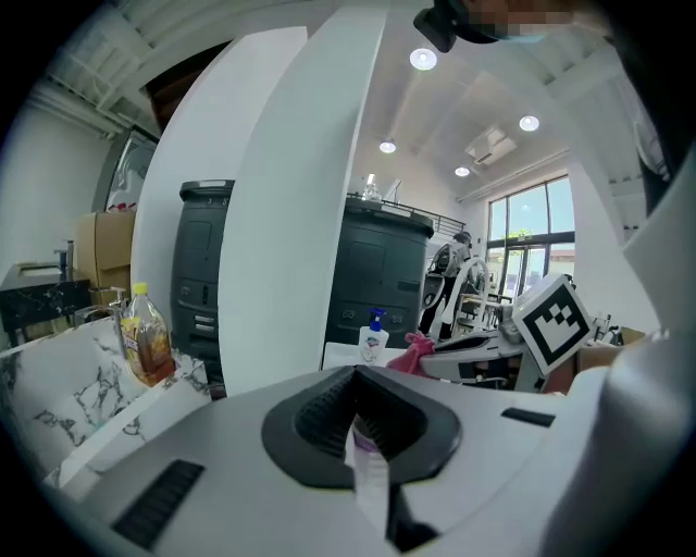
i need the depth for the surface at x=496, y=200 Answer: Roughly 4392 millimeters.
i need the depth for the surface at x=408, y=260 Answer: Roughly 716 millimeters.
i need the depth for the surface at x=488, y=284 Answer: Roughly 416 millimeters.
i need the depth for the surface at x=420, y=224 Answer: Roughly 669 millimeters.
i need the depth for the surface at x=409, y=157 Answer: Roughly 4957 millimeters.
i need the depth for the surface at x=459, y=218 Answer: Roughly 5596 millimeters.
